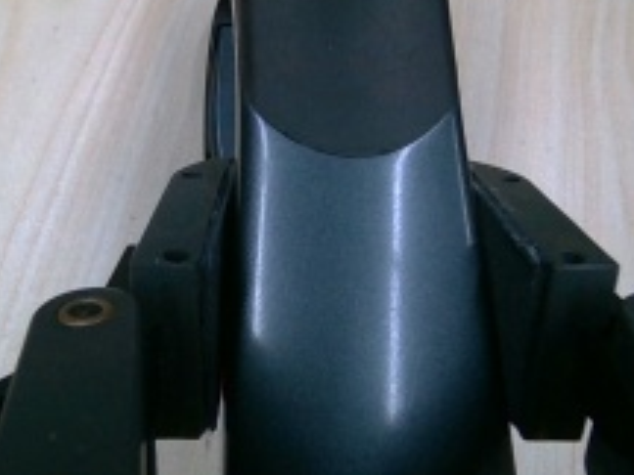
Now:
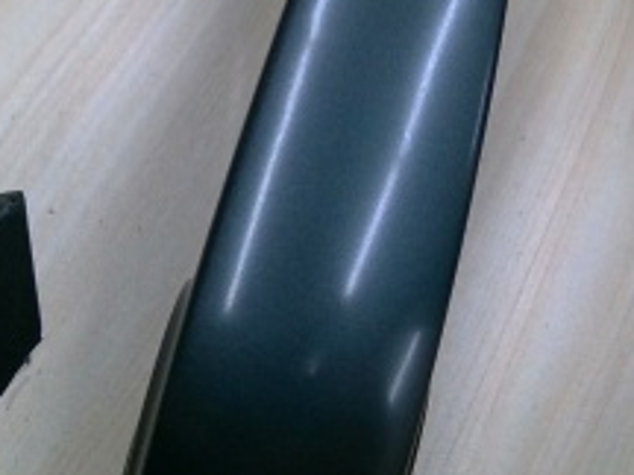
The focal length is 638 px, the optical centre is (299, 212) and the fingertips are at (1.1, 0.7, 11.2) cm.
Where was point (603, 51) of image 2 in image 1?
[569, 148]
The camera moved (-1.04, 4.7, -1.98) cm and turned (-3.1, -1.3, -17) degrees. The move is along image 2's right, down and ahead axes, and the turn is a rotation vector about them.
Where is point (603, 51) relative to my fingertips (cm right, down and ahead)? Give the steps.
In image 1: (569, 148)
Lens distortion: small
With the camera's turn undone = (569, 148) rotated by (3.1, 1.3, 17) degrees = (599, 198)
Parallax in y = 198 − 51 = 147 px
Pixels from centre = 198 − 212 = -14 px
Depth = (focal length × move down − pixels from centre × move ahead) ÷ parallax = (638 × 4.7 − (-14) × (-1.98)) ÷ 147 = (2998.6 − 27.72) ÷ 147 = 2970.88 ÷ 147 = 20.2 cm
Right of the camera = (x − centre x) × depth ÷ focal length = (603 − 299) × 20.2 ÷ 638 = 9.6 cm
Down from the camera = (y − centre y) × depth ÷ focal length = (51 − 212) × 20.2 ÷ 638 = -5.1 cm
From the fingertips = (right, down, depth) − fingertips = (9.6, -5.1, 20.2) − (1.1, 0.7, 11.2) = (8.5, -5.8, 9.0) cm
Would closing now pinch that exact spot? no
